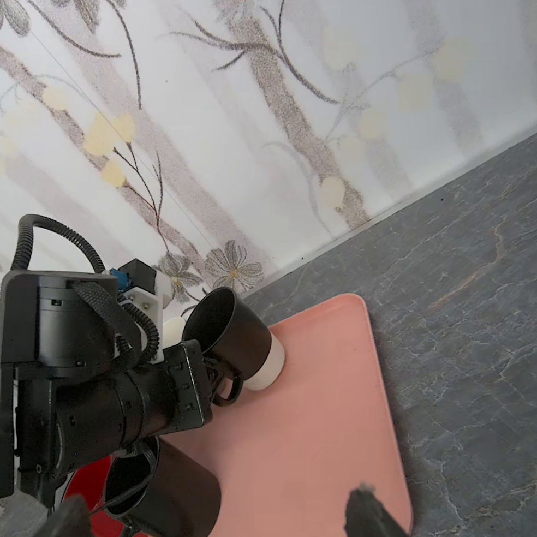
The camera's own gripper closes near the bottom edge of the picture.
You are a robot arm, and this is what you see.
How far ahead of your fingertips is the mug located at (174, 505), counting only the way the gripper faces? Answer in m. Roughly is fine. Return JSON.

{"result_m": 0.18}

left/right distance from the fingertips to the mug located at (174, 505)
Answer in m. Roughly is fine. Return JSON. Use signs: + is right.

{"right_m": -0.04}

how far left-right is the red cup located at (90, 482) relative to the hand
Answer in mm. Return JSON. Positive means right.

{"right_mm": -155}

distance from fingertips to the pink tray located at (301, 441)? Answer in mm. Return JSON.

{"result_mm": 307}

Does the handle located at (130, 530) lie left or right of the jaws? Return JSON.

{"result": "left"}

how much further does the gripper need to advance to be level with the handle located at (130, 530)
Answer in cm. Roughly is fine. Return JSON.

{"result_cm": 16}

